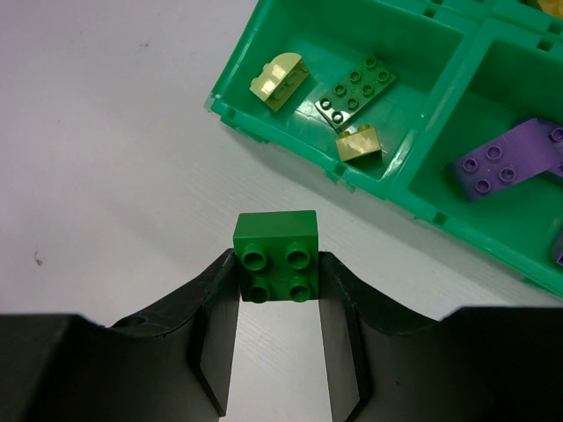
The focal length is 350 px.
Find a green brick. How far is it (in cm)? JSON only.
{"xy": [276, 243], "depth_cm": 12.9}
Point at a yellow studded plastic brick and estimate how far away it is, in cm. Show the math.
Pixel: (282, 75)
Opposite edges: (262, 99), (299, 54)
Apparent span = √((299 - 262)² + (99 - 54)²) = 58 px
Real span ≈ 4.8 cm
Depth = focal length · real span / apparent span = 350 · 4.8 / 58 = 29.0 cm
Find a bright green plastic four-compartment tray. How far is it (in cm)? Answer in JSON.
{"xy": [476, 65], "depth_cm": 19.8}
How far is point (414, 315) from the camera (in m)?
0.078
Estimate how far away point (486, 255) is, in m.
0.265
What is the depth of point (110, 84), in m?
0.381
